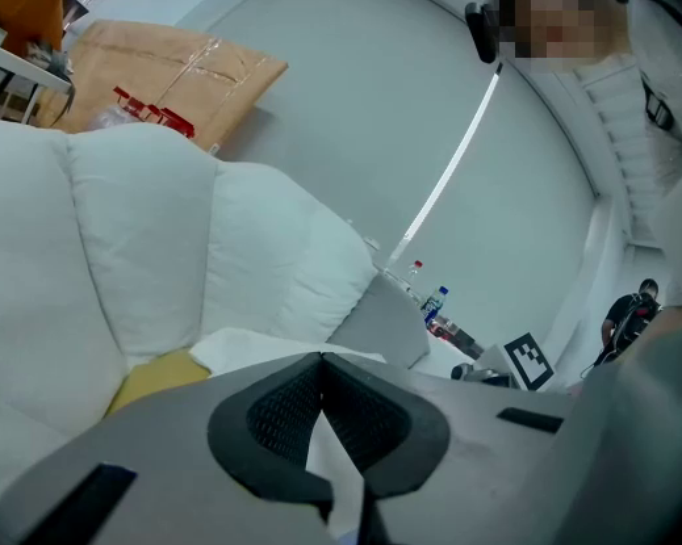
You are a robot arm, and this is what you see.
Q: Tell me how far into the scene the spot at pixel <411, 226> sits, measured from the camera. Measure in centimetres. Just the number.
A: 106.1
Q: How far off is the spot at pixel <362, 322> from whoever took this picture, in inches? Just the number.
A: 18.8
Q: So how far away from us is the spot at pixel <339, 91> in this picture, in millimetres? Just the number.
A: 851
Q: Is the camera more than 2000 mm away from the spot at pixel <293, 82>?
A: no
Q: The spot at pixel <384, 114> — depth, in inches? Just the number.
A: 36.0
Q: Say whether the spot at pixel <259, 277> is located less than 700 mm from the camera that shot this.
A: yes
